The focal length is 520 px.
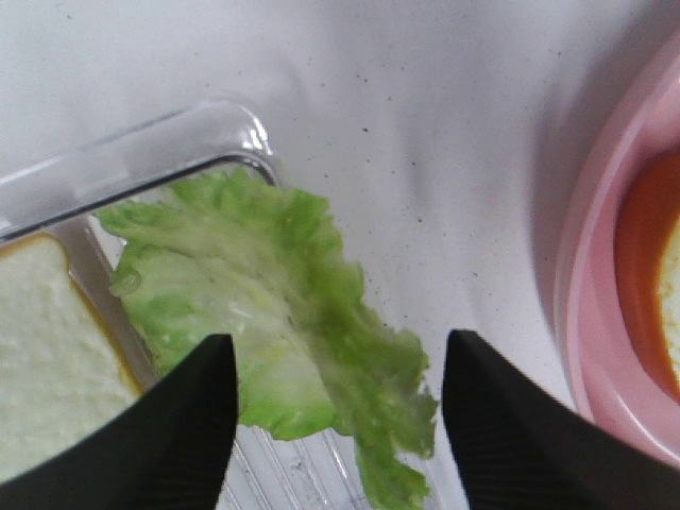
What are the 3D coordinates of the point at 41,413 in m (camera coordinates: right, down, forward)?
(-0.079, 0.048, 0.141)

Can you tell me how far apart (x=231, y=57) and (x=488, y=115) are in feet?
0.251

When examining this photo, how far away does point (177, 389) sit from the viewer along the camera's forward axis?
91mm

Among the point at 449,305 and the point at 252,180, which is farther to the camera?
the point at 449,305

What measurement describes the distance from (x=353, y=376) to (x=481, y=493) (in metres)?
0.031

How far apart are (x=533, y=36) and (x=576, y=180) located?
0.148 ft

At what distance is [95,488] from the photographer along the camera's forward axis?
0.063 meters

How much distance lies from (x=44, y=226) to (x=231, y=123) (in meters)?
0.066

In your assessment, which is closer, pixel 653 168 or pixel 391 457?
pixel 391 457

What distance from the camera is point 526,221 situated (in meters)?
0.167

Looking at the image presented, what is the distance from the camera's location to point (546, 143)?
0.522ft

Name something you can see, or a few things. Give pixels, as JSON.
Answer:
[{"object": "clear tray", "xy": [160, 139]}]

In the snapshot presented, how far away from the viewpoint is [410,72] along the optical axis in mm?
152

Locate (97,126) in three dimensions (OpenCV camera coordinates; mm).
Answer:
(-70, -31, 155)

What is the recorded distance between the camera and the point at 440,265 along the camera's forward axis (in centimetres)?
17.1

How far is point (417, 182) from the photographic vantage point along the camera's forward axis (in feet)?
0.532

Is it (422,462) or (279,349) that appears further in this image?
(422,462)

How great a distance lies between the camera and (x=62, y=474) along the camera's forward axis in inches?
2.63
